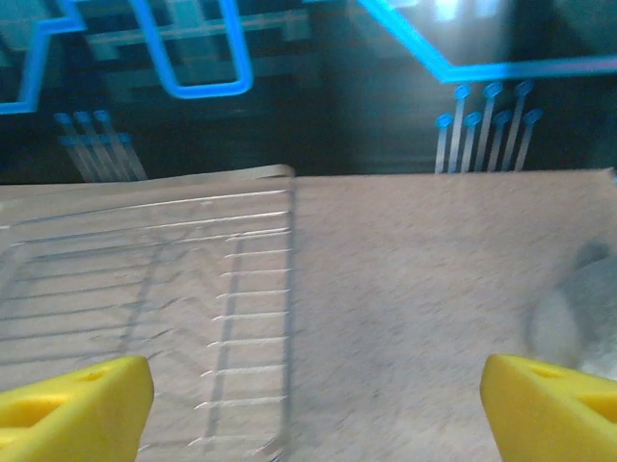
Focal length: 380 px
<question>80 cm: is the surface at [371, 259] farther than that from the camera?</question>
<answer>no</answer>
<question>Quick check: how far is the surface at [215, 141] from the surface at [46, 145]? [cm]</question>
<answer>31.8 cm</answer>
<question>How far is the surface at [235, 445] from where the picture was taken? [cm]</question>
<answer>32.6 cm</answer>
<question>Where along the depth axis is the surface at [46, 145], counting from the camera? [cm]</question>
<answer>65.2 cm</answer>
<question>Is the surface at [280, 427] in front of the surface at [124, 97], as seen from the camera?</question>
<answer>yes</answer>
<question>Tell me how far into the scene the surface at [215, 141] sits, measured from the camera. [cm]</question>
<answer>59.0 cm</answer>
<question>what is distance of the surface at [205, 333] to the camera
[cm]</question>
<answer>41.4 cm</answer>
